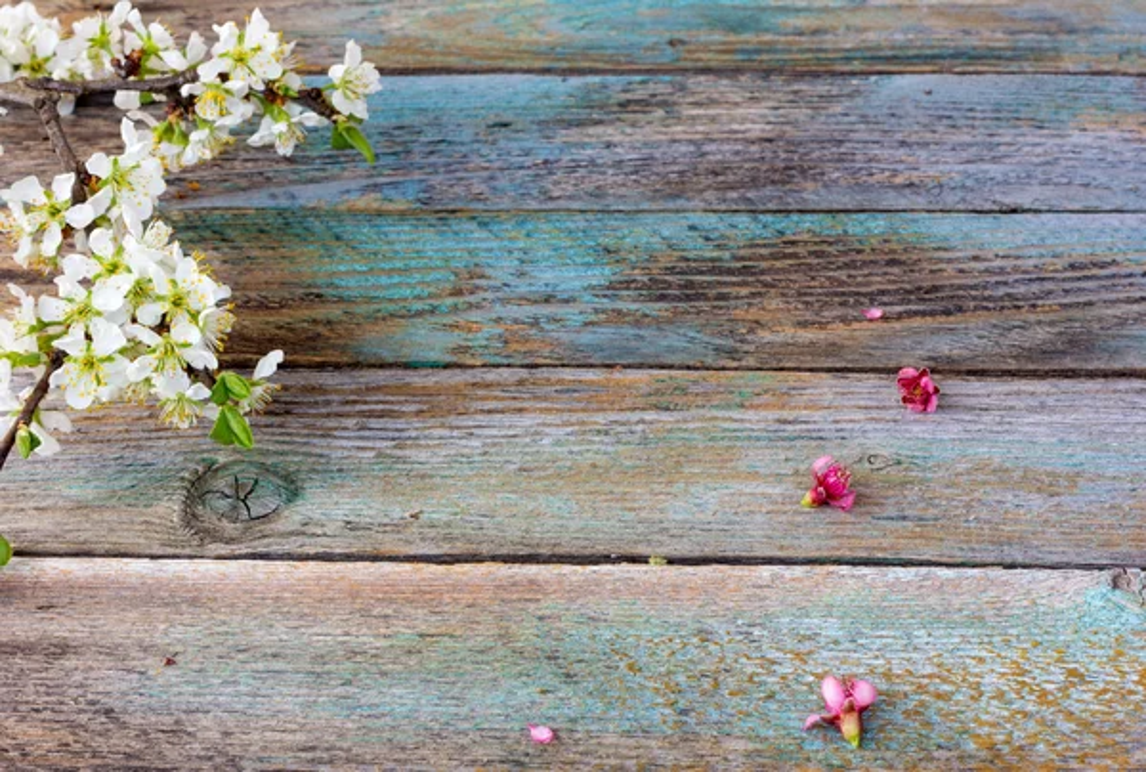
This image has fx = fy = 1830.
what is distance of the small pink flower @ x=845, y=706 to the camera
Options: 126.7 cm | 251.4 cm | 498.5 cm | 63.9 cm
63.9 cm
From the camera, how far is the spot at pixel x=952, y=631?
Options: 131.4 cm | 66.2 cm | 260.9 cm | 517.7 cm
66.2 cm
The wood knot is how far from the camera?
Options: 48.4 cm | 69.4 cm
69.4 cm
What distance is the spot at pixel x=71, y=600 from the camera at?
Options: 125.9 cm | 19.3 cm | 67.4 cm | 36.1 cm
67.4 cm
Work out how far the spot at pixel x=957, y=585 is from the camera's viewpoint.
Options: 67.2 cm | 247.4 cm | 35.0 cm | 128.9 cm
67.2 cm
